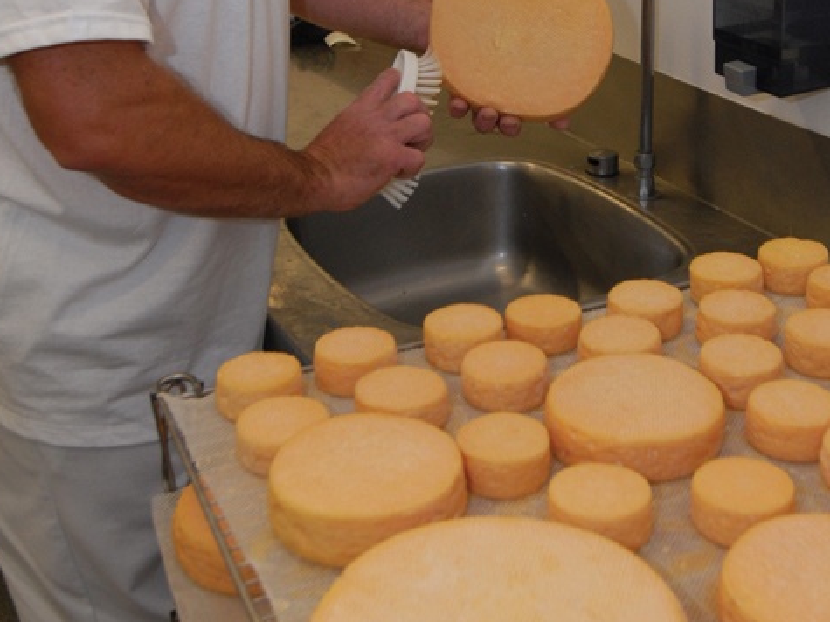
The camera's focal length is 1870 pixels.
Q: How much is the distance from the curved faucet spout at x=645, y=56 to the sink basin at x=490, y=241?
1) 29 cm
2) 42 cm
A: 2
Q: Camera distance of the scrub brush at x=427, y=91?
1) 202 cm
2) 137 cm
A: 1
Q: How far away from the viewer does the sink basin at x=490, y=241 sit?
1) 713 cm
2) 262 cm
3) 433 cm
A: 2
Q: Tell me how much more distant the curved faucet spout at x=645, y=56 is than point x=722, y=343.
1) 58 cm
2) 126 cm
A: 1
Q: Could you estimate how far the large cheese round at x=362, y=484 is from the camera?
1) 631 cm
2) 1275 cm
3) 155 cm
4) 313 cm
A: 3
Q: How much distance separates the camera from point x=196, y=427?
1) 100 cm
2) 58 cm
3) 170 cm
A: 3
